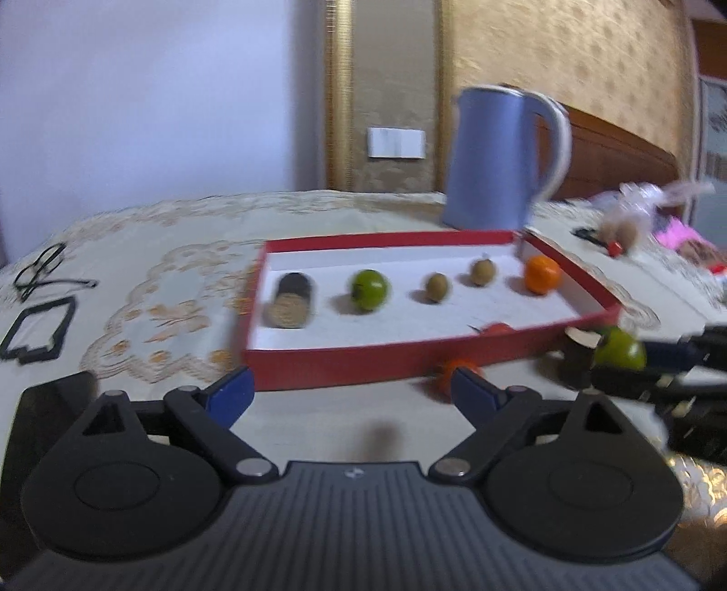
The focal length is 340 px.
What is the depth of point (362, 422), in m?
0.19
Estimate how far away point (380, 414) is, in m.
0.19
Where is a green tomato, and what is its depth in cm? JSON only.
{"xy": [369, 288], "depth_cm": 27.7}
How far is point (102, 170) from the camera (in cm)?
79.5
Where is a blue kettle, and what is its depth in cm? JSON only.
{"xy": [493, 183], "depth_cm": 45.2}
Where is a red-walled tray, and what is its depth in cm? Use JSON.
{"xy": [284, 358], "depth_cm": 19.5}
